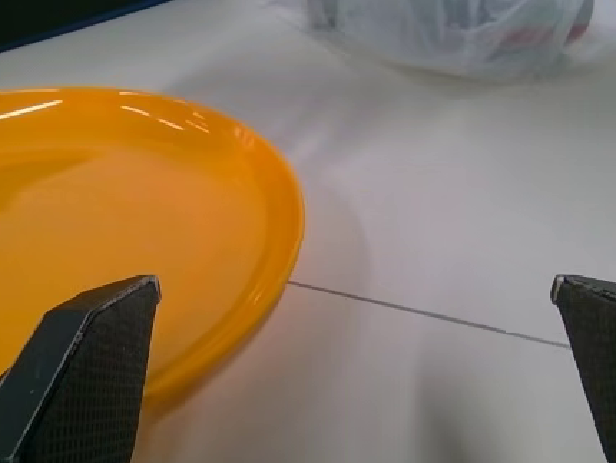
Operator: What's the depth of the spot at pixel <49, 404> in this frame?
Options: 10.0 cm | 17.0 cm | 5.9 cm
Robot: 5.9 cm
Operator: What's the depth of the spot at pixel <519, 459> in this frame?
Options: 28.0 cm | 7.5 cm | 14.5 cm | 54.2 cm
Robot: 14.5 cm
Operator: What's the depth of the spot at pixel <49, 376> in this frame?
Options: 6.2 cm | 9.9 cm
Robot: 6.2 cm
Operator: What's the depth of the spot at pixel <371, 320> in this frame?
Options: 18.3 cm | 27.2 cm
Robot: 18.3 cm
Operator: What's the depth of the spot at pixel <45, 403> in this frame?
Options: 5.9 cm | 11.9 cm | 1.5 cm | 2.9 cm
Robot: 5.9 cm
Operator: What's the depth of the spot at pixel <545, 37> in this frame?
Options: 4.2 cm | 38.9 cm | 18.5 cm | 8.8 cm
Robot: 38.9 cm
